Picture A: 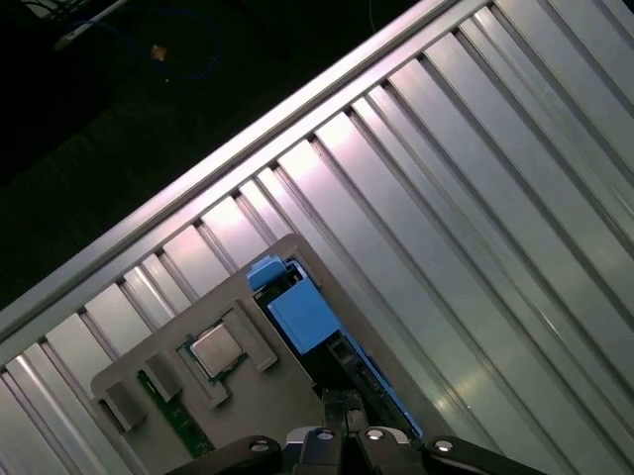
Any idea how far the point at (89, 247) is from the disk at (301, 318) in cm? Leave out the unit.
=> 24.0
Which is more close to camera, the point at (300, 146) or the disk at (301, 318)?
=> disk at (301, 318)
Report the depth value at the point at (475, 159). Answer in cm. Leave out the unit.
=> 33.1
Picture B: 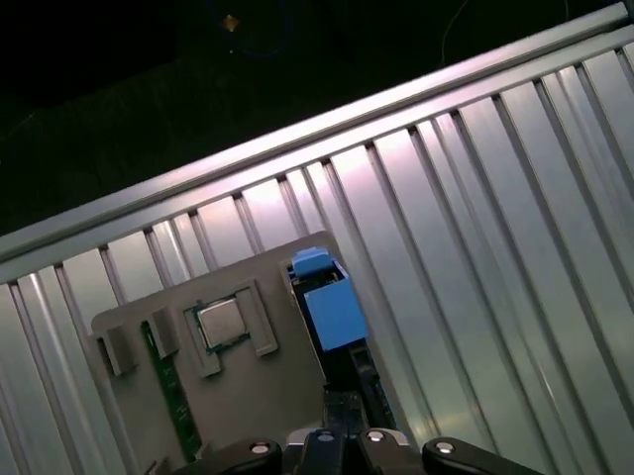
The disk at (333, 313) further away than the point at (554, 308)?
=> no
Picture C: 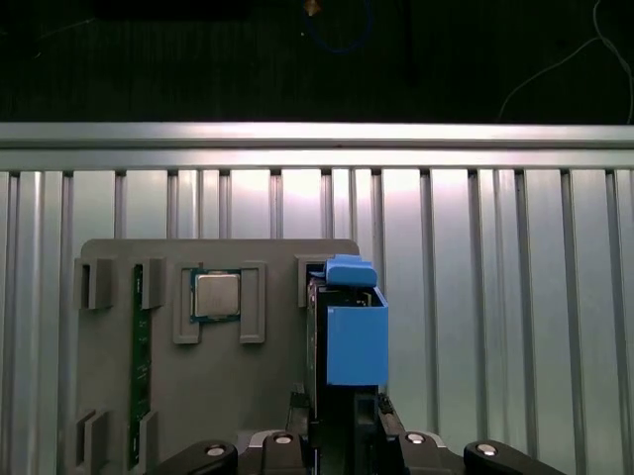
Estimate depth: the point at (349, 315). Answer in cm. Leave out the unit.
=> 12.6
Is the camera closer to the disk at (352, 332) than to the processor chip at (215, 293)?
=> yes
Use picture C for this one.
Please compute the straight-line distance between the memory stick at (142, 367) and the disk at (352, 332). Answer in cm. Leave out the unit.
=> 20.5
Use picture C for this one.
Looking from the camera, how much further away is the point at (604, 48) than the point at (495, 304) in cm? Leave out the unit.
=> 90.9
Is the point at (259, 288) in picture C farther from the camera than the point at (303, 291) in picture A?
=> yes
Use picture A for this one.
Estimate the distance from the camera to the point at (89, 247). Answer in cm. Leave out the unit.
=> 32.0
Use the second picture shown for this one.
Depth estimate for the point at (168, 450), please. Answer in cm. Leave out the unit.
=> 30.3
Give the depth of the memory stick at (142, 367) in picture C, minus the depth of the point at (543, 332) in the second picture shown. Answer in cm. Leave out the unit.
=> -5.3
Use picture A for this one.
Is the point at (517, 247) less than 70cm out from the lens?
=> yes
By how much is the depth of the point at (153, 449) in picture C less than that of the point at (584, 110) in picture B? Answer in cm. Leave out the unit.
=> 6.5
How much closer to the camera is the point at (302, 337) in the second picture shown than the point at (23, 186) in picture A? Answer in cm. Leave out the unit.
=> 82.2
